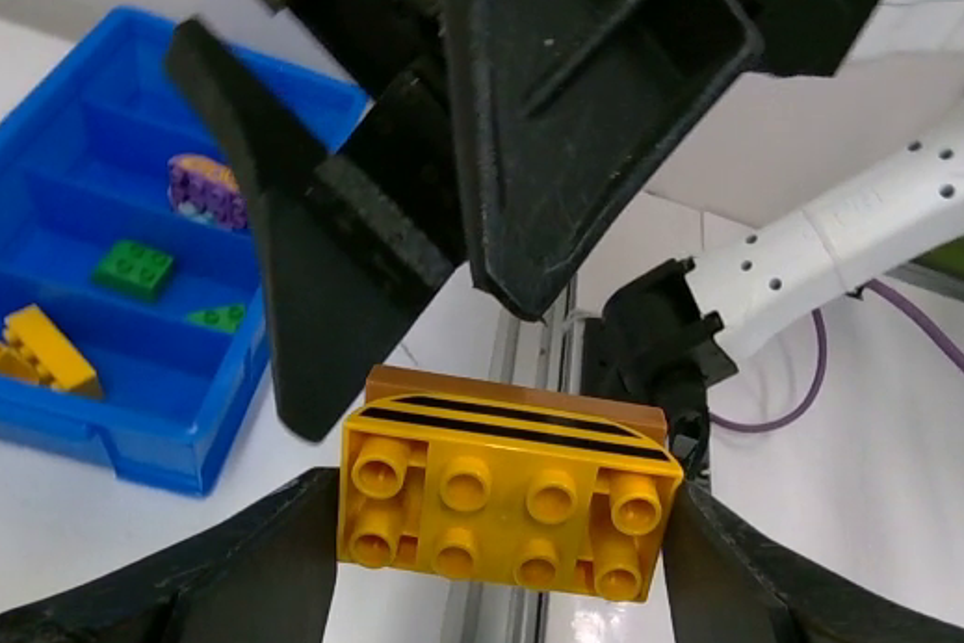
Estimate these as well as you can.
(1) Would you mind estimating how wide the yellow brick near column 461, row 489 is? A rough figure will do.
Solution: 0.04m
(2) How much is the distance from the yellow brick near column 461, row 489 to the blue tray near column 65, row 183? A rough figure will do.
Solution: 0.48m
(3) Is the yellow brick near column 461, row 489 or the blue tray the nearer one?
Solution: The yellow brick
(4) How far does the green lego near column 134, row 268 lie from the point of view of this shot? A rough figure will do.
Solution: 0.50m
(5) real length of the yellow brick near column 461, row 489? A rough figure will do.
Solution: 0.06m
